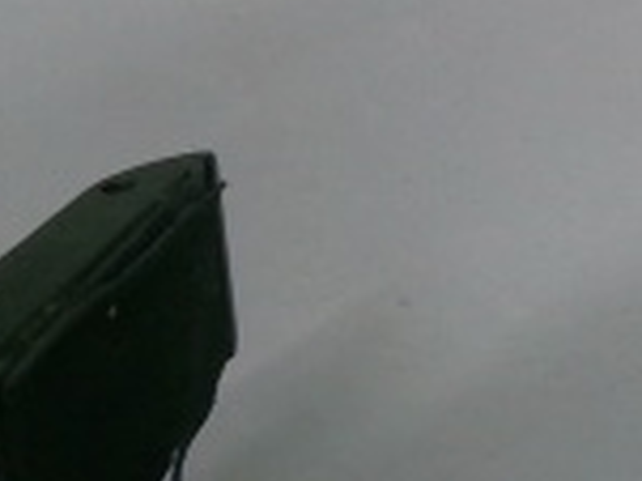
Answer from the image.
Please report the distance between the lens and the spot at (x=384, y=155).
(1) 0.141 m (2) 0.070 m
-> (1) 0.141 m
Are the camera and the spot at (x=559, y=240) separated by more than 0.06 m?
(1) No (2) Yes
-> (2) Yes
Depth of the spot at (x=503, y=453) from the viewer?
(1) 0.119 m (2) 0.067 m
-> (1) 0.119 m
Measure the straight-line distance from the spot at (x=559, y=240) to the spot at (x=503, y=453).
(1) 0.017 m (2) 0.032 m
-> (2) 0.032 m
